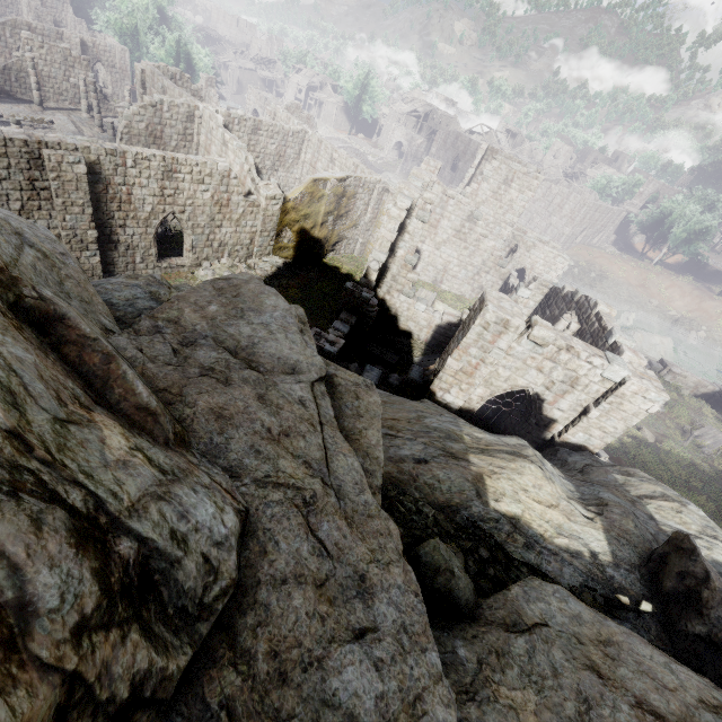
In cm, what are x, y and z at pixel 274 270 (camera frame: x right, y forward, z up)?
(-593, 2481, 624)

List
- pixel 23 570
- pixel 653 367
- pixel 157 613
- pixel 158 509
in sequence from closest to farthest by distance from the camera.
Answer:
pixel 23 570 → pixel 157 613 → pixel 158 509 → pixel 653 367

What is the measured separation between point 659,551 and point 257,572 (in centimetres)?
675

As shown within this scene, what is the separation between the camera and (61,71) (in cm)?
3338

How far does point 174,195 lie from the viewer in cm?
1867

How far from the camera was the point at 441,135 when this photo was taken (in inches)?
2537

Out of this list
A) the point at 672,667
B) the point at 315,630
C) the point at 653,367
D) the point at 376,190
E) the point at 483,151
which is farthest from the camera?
the point at 483,151

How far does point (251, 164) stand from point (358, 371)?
1758cm

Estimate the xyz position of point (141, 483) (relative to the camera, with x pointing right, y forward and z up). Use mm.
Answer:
(-1293, 2127, -721)

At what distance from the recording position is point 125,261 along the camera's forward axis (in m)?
19.3

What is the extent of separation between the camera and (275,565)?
2.57 meters

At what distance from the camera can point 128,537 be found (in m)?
1.82

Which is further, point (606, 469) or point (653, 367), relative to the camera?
point (653, 367)

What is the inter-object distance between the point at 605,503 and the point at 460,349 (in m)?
5.61

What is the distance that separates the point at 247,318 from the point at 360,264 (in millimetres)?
25821

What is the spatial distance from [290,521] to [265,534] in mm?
206

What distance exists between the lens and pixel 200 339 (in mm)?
4289

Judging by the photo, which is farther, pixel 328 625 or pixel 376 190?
pixel 376 190

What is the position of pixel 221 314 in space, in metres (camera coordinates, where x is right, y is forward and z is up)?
(-1.85, 4.79, 0.62)

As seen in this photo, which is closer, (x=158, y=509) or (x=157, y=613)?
(x=157, y=613)

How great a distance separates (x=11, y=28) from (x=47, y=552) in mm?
61168

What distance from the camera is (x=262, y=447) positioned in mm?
3311

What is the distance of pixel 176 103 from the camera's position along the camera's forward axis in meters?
24.1
